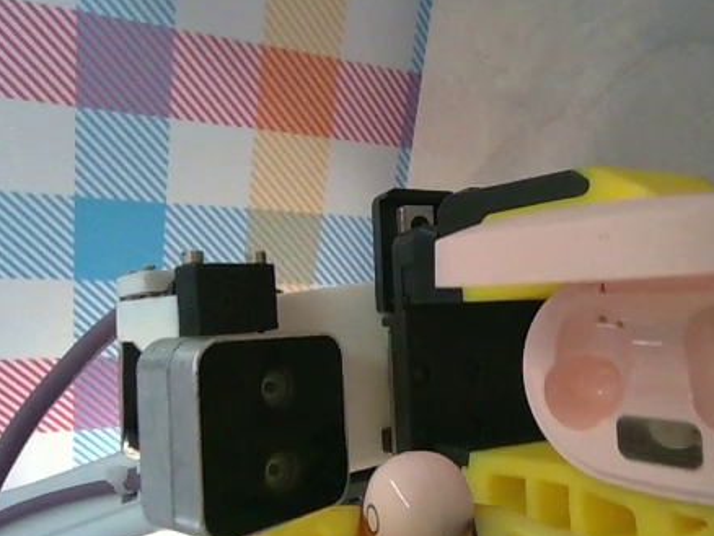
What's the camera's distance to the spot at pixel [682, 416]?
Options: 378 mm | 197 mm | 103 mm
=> 103 mm
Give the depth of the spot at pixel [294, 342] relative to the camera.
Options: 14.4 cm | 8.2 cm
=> 14.4 cm
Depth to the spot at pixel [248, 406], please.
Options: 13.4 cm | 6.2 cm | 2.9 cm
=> 13.4 cm
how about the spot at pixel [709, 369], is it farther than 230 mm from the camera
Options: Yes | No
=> No
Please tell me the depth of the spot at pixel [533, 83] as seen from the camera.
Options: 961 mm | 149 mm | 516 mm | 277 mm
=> 516 mm
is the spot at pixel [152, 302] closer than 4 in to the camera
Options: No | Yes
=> No
